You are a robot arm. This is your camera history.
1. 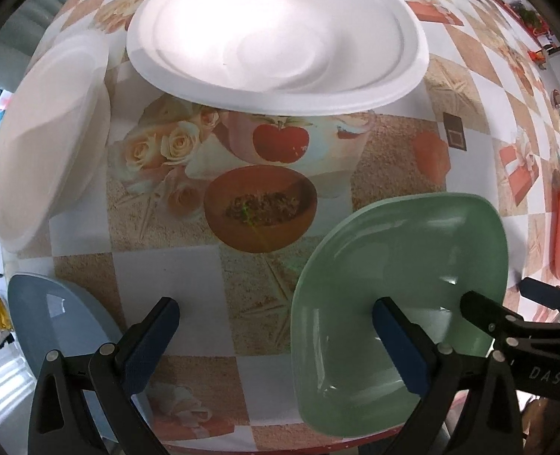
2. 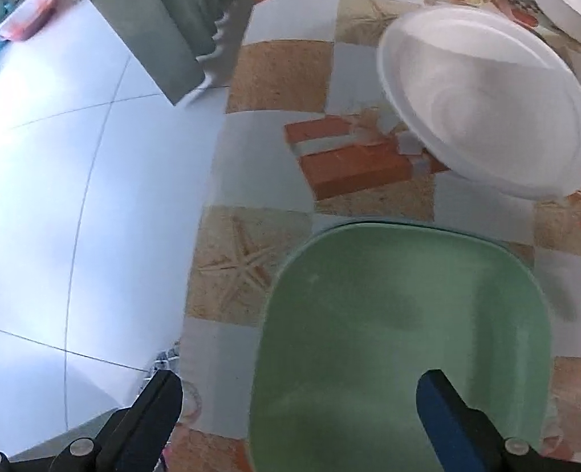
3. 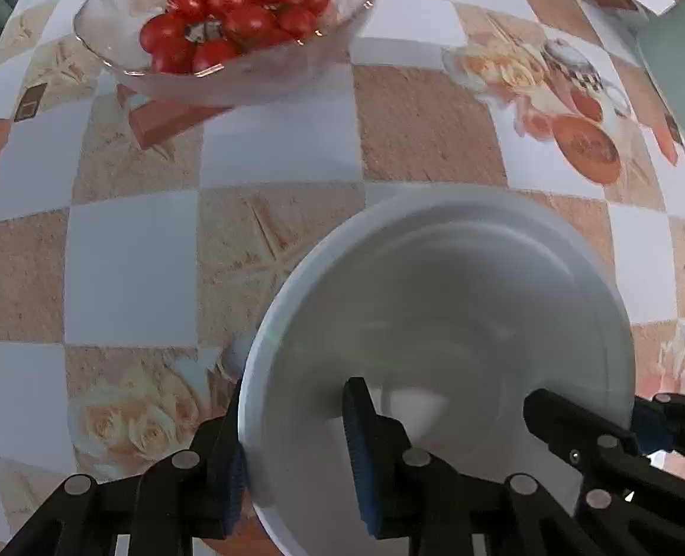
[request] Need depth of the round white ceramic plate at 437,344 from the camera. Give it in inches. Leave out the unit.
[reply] 5.2
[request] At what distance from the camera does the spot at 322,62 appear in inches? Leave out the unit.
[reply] 4.9
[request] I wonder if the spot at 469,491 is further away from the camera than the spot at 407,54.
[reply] no
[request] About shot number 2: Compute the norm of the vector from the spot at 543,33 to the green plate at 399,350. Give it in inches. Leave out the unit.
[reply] 10.8
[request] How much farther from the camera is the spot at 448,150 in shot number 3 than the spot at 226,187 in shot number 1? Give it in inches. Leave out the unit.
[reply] 2.1
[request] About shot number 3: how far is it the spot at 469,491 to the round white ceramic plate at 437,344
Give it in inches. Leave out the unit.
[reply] 2.6
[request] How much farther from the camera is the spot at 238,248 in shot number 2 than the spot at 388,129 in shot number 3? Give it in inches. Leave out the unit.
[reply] 1.2
